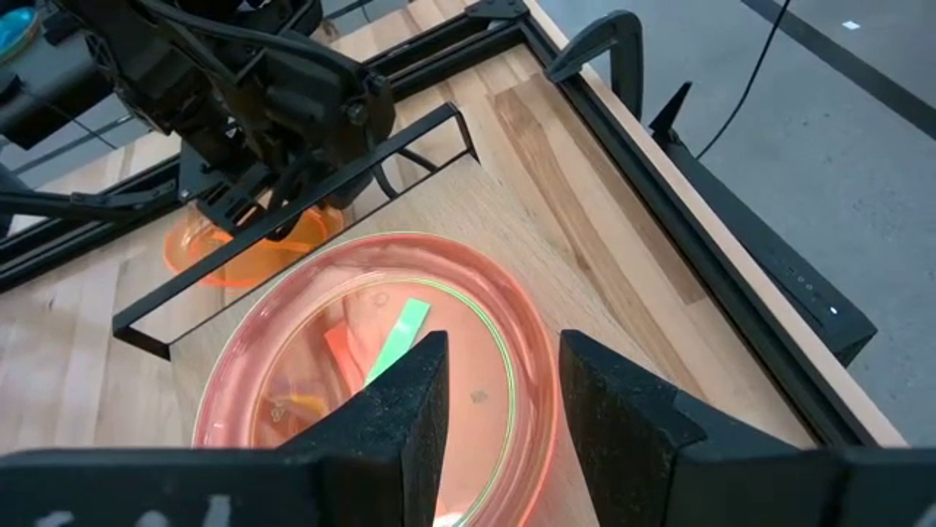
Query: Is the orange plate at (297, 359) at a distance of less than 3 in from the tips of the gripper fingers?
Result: no
